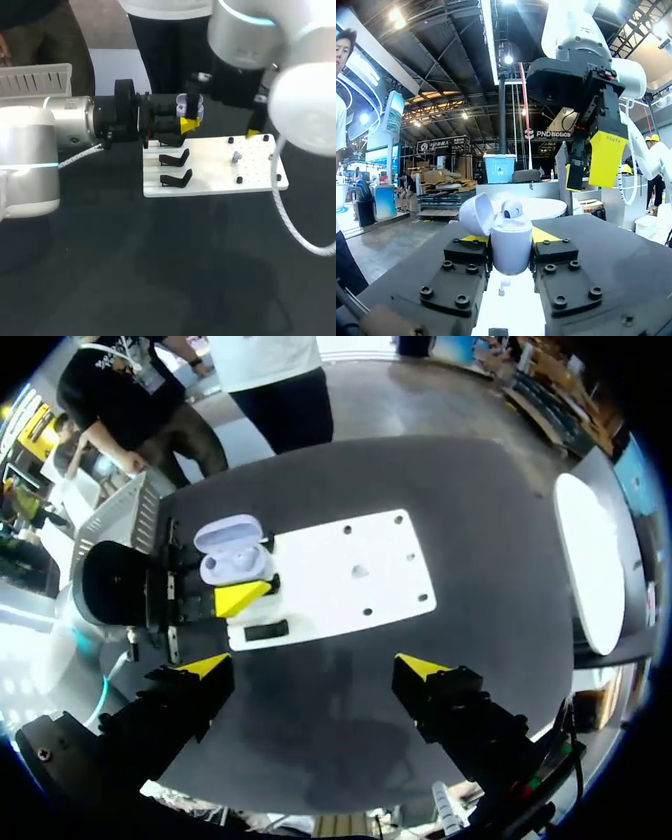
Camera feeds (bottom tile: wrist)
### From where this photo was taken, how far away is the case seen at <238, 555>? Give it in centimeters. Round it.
14 cm.

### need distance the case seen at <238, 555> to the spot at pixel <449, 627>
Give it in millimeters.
286 mm.

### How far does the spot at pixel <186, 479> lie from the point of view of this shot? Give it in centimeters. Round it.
87 cm.

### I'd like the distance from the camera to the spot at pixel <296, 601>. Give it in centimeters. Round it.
30 cm.

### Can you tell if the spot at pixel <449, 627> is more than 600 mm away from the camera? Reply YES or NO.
NO.

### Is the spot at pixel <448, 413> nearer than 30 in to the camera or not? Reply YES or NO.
NO.

